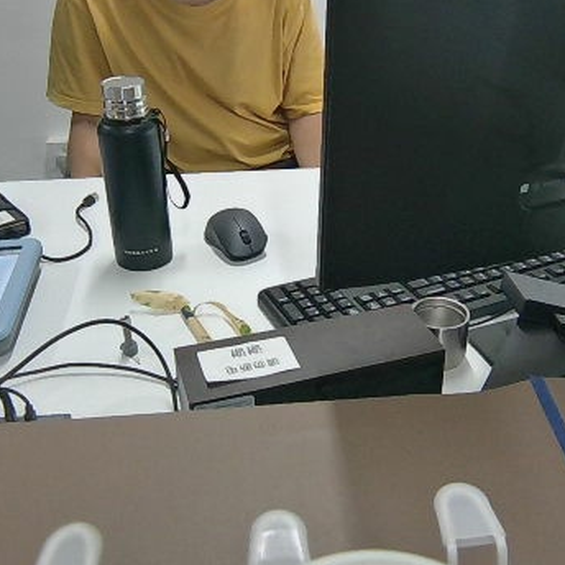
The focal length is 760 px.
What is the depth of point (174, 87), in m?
1.46
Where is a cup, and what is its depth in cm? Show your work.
Location: (442, 314)
Opposite edges: (434, 297), (464, 354)
Span in pixels = √((464 − 434)² + (354 − 297)²) = 64 px
Actual span ≈ 6.4 cm
Distance = focal length × actual span / span in pixels = 760 × 6.4 / 64 = 76.0 cm
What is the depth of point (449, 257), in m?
0.64
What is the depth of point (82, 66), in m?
1.45
